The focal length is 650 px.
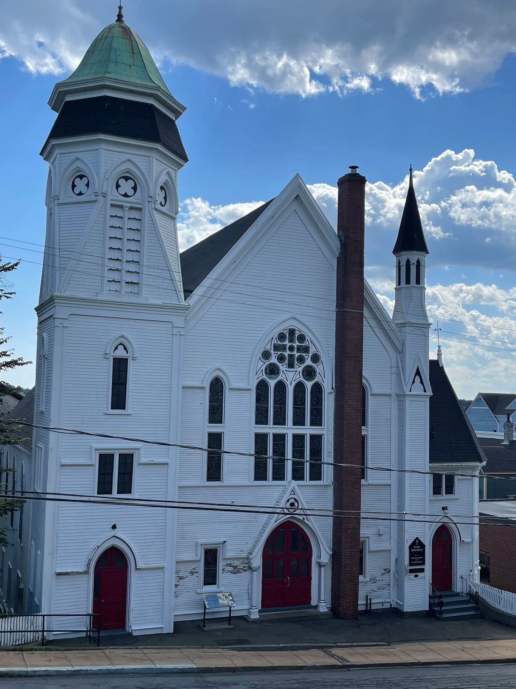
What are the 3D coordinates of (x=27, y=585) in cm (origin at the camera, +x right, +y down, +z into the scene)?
(-761, 795, 2147)

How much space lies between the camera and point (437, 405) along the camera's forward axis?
27.6 meters

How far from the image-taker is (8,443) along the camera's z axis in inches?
873

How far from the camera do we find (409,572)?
23906 mm

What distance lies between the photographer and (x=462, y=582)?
25.5m

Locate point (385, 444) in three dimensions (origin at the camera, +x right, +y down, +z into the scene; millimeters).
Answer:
(4840, 3797, 24734)

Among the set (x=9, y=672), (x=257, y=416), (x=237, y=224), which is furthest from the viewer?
(x=237, y=224)

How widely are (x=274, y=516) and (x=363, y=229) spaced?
435 inches

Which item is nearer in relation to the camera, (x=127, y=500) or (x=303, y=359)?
(x=127, y=500)

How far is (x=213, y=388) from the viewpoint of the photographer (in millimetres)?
22250

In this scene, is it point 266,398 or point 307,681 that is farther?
point 266,398

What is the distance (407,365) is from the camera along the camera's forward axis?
2506 centimetres

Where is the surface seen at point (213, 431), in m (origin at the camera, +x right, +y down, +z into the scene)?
(-1.51, 2.95, 21.98)

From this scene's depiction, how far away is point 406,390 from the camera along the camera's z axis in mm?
24750

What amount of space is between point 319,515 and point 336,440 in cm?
319

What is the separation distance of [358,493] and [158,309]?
9.67m

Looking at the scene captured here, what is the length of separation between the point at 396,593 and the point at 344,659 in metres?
6.62

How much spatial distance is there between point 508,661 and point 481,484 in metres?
26.9

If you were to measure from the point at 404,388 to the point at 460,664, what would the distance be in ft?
31.6

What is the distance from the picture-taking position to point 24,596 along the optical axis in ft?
73.4

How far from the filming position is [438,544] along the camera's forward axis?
25578 mm

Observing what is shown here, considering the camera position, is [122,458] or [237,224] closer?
[122,458]

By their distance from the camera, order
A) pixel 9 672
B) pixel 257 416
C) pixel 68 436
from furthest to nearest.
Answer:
pixel 257 416, pixel 68 436, pixel 9 672
